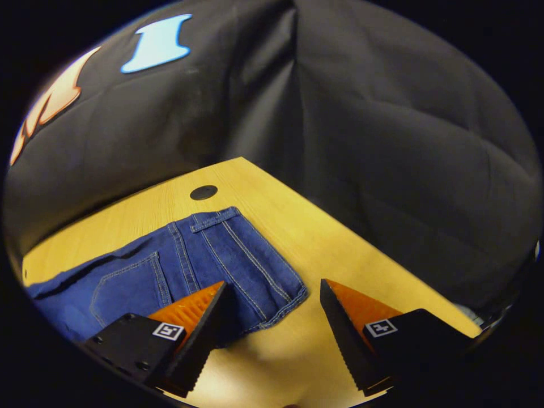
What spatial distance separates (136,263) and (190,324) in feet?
0.488

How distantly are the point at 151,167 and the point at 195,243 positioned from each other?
9.83 inches

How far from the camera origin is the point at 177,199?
287mm

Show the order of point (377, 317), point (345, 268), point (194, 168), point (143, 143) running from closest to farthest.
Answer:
point (377, 317) → point (345, 268) → point (143, 143) → point (194, 168)

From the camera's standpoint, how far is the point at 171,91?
0.816ft

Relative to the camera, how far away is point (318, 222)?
8.59 inches

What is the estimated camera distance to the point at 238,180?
1.082ft

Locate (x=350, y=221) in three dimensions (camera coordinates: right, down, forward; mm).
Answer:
(227, 56, 487)

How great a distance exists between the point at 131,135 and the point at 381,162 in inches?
22.21

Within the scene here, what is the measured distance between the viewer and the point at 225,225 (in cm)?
21.2

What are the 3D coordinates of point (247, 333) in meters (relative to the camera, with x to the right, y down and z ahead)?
(-0.020, 0.112, 0.104)

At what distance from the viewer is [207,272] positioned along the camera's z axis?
0.155m

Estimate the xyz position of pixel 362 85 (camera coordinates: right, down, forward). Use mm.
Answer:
(233, -355, 329)

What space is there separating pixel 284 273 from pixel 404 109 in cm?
46.7

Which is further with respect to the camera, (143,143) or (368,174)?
(368,174)

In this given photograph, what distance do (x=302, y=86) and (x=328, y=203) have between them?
16.19 inches

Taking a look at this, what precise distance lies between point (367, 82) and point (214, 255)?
1.765 ft

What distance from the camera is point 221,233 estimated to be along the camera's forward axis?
200 mm

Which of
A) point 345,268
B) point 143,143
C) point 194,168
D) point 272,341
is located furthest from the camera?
point 194,168

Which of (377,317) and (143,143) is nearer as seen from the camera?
(377,317)

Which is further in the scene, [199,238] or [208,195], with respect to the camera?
[208,195]

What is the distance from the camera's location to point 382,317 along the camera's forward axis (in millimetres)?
67

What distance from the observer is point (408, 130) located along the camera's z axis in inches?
11.86
